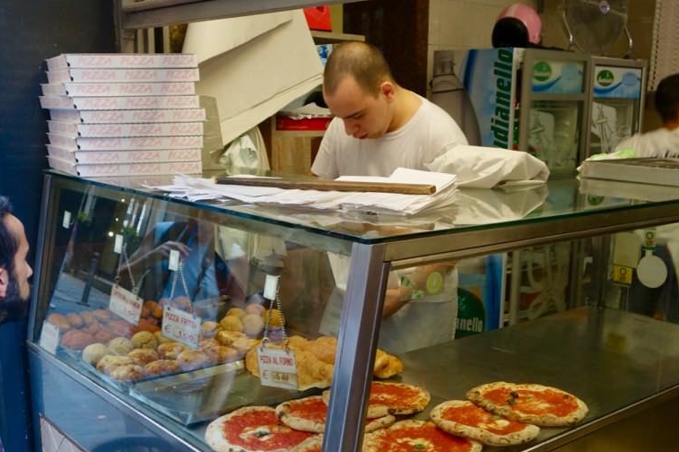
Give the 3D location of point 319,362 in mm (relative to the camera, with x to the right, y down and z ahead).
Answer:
(-43, 303, 1663)

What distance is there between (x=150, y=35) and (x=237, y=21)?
32 centimetres

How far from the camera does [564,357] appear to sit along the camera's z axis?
2.10 meters

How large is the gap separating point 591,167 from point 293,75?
1258 millimetres

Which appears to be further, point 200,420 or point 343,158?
point 343,158

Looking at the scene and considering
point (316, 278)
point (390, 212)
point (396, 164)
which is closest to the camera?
point (390, 212)

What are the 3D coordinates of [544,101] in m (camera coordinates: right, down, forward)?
(1.31, -0.79, 4.77)

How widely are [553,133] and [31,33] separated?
11.6ft

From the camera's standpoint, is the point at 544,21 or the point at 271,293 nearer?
the point at 271,293

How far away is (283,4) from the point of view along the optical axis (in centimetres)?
159

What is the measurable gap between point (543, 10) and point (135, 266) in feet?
15.3

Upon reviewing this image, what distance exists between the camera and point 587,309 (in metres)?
2.51

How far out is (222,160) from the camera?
9.41 ft

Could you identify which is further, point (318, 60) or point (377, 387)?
point (318, 60)

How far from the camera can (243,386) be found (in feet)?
5.75

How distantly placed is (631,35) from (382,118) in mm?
3977

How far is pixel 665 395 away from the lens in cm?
181

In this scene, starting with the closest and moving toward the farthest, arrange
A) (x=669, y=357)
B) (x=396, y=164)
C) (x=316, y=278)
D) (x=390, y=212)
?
(x=390, y=212) < (x=316, y=278) < (x=669, y=357) < (x=396, y=164)

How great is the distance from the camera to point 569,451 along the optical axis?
1.57 meters

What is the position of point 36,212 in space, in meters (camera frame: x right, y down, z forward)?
(-0.92, -0.04, 2.31)

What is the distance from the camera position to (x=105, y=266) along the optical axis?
2146 millimetres

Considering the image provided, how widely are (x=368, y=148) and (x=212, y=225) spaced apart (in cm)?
117

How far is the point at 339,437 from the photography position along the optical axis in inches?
46.9
